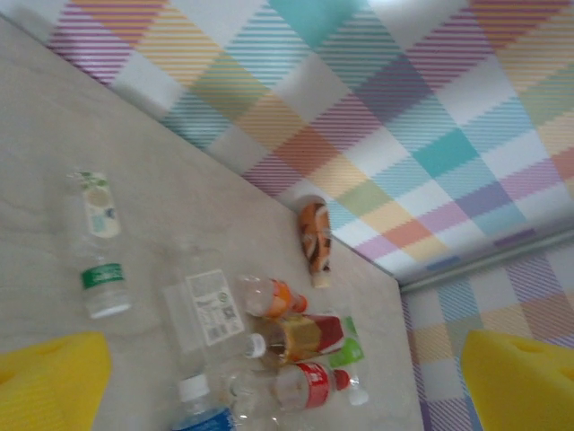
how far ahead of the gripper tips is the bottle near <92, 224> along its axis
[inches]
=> 9.8
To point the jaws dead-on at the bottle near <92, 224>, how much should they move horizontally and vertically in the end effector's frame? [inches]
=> left 7.6, down 3.6
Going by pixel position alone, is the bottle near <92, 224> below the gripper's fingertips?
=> no
